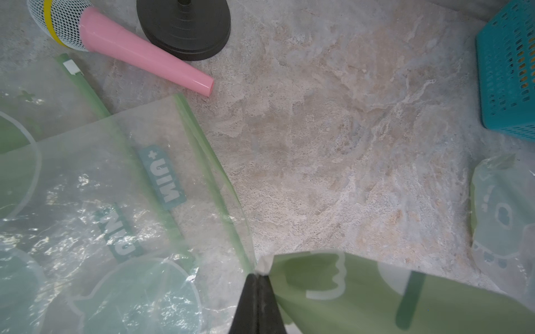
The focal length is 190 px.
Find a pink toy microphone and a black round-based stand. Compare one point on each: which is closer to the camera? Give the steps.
Pink toy microphone: pixel (73, 22), depth ≈ 18.0 cm
Black round-based stand: pixel (186, 27), depth ≈ 22.5 cm
Comparison: 18.0 < 22.5
Closer to the camera: pink toy microphone
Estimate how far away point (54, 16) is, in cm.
17.5
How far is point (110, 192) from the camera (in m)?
0.195
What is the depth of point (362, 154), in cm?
27.5
